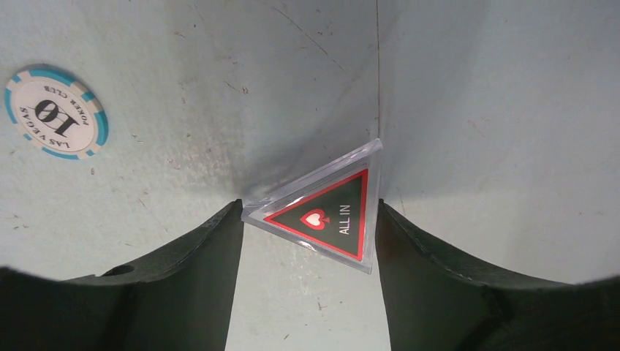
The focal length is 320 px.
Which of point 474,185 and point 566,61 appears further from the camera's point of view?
point 474,185

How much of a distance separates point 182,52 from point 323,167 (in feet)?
0.245

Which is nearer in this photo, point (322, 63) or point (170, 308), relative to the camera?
point (170, 308)

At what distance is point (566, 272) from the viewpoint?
0.175 metres

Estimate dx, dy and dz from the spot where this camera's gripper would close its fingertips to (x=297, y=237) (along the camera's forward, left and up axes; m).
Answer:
(0.003, 0.006, -0.013)

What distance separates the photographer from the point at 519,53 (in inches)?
4.66

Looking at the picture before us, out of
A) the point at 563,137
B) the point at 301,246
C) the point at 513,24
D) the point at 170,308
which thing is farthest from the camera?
the point at 301,246

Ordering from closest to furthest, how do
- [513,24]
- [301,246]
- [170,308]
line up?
[170,308] < [513,24] < [301,246]

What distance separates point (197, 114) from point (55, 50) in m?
0.058

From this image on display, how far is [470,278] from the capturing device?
0.068 metres

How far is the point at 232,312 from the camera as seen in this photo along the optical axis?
0.201 meters

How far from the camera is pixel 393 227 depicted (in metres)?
0.116

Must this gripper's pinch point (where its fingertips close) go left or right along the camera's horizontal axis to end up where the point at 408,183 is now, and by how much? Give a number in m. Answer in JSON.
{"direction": "right", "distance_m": 0.047}

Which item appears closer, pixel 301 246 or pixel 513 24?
pixel 513 24

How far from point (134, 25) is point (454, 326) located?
14.1cm

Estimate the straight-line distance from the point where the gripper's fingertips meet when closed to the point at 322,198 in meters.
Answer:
0.011

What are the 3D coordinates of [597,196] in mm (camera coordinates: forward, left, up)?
(149, -136, -10)

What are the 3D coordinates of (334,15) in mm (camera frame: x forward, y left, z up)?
(114, -8, 58)

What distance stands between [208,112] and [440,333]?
0.115 meters

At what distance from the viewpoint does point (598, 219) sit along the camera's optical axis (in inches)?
6.14

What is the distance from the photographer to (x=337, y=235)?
0.151 meters

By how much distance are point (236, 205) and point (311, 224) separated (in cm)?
3.6

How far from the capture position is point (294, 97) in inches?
5.09

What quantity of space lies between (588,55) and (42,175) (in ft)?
0.797

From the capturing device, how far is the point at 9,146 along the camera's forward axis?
0.474 feet

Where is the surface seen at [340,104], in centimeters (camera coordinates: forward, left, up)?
(13.0, -1.1, 2.9)

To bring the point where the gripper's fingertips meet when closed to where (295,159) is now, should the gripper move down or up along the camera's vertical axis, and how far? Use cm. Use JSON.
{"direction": "up", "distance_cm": 2.4}
